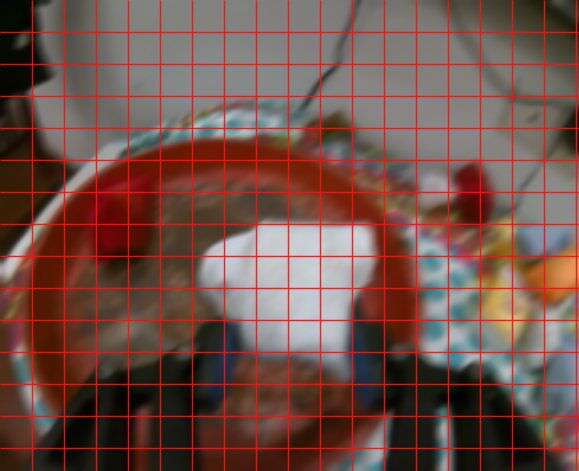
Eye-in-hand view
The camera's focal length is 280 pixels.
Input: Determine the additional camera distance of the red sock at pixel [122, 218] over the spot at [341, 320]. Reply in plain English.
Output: Depth difference is 0.104 m.
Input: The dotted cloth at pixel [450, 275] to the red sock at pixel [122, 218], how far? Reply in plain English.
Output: Estimated: 0.315 m.
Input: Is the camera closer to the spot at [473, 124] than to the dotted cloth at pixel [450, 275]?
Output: no
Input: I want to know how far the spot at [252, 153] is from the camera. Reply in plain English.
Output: Somewhere near 0.307 m.
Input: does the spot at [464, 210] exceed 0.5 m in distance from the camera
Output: no
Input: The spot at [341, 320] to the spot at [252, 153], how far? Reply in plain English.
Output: About 0.253 m apart.
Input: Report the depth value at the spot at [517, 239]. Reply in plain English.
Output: The spot at [517, 239] sits about 0.243 m away.
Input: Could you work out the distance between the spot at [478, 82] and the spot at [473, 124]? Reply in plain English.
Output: Close to 0.065 m.
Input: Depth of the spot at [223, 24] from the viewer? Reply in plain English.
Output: Roughly 0.365 m.
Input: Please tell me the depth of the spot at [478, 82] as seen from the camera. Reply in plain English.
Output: About 0.264 m.
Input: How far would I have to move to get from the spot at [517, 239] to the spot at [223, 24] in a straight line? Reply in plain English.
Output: 0.552 m or so.
